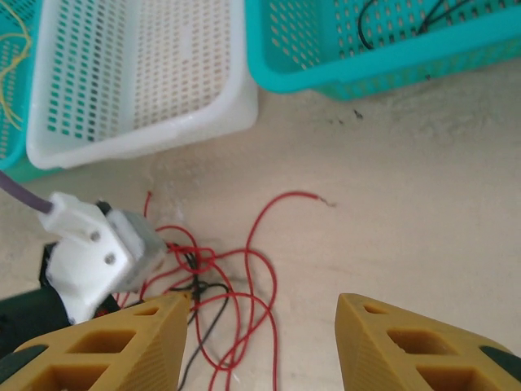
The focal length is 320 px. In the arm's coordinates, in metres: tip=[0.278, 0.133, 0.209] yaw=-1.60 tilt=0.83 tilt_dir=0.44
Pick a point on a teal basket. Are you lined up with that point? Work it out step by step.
Teal basket: at (304, 44)
Where the gripper would land if lowered vertically: (366, 287)
Offset right in the picture ≈ -0.029 m
Offset up in the picture ≈ 0.207 m
Picture right, in the arm's axes = (cos(yaw), sin(yaw)) = (cos(-1.60), sin(-1.60)) = (-0.029, -1.000)
Picture up, in the arm's axes = (-sin(yaw), cos(yaw)) = (1.000, -0.029)
Move = offset right · picture right + offset up · picture up = -0.029 · (-0.029, -1.000) + 0.207 · (1.000, -0.029) = (0.208, 0.023) m
New position = tip + move = (0.278, 0.133) + (0.208, 0.023) = (0.486, 0.156) m
Length of the move = √(0.208² + 0.023²) = 0.209 m
Lined up (within 0.02 m)? 0.209 ≥ 0.02, so no
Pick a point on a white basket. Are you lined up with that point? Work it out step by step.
White basket: at (138, 77)
Where the gripper would land if lowered vertically: (366, 287)
Offset right in the picture ≈ -0.271 m
Offset up in the picture ≈ 0.266 m
Picture right, in the arm's axes = (cos(yaw), sin(yaw)) = (cos(-1.60), sin(-1.60)) = (-0.029, -1.000)
Picture up, in the arm's axes = (-sin(yaw), cos(yaw)) = (1.000, -0.029)
Move = offset right · picture right + offset up · picture up = -0.271 · (-0.029, -1.000) + 0.266 · (1.000, -0.029) = (0.274, 0.263) m
New position = tip + move = (0.278, 0.133) + (0.274, 0.263) = (0.552, 0.396) m
Length of the move = √(0.274² + 0.263²) = 0.380 m
Lined up (within 0.02 m)? 0.380 ≥ 0.02, so no
